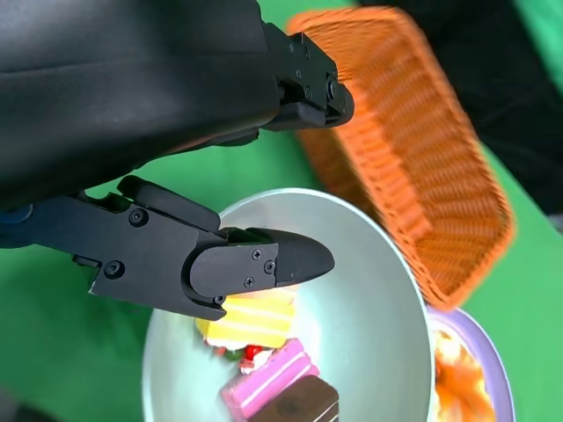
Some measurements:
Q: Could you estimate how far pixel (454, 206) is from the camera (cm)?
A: Somewhere near 43.4cm.
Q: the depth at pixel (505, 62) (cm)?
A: 74.2cm.
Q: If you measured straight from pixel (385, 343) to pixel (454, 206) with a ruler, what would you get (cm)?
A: Somewhere around 23.3cm.
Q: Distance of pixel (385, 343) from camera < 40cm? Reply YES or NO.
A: YES.
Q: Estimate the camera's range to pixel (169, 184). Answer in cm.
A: Looks like 28.8cm.
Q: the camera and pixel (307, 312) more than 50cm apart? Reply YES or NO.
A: NO.
